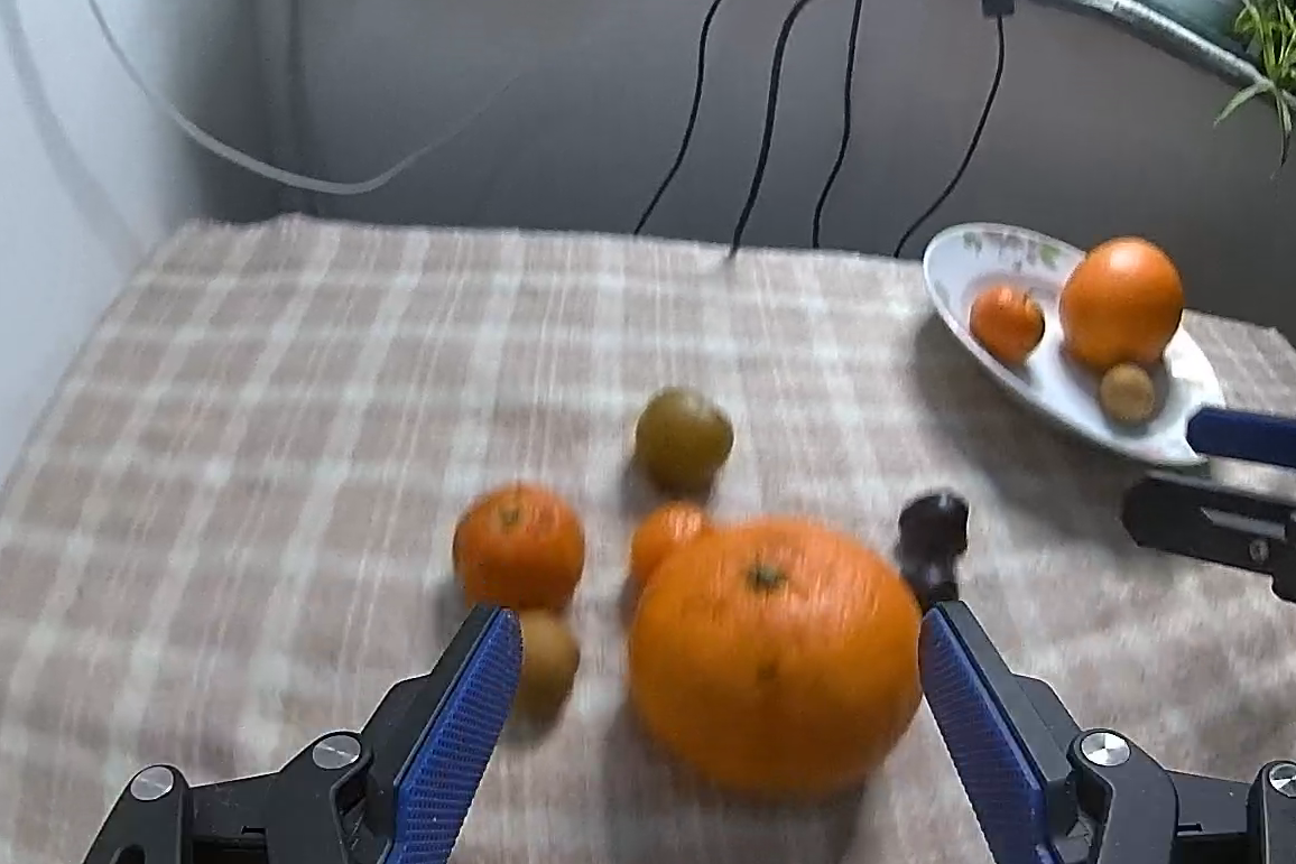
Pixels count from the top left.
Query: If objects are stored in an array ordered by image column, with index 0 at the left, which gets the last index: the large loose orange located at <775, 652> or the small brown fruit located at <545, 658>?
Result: the large loose orange
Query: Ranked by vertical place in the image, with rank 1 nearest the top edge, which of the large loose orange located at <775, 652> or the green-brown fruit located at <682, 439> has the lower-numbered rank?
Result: the green-brown fruit
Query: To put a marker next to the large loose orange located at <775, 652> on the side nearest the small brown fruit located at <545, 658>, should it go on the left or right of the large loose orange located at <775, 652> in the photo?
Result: left
